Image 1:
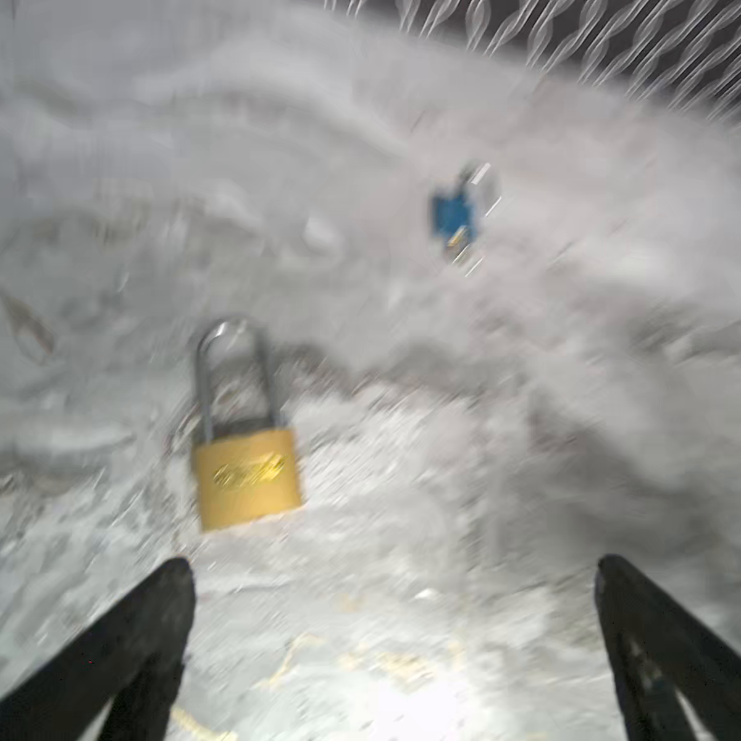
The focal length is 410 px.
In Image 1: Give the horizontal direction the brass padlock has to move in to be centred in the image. right
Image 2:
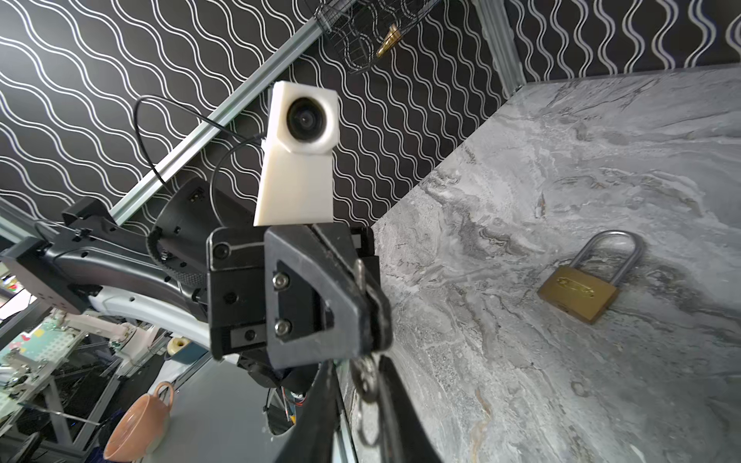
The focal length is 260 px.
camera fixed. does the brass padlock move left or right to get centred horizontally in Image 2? left
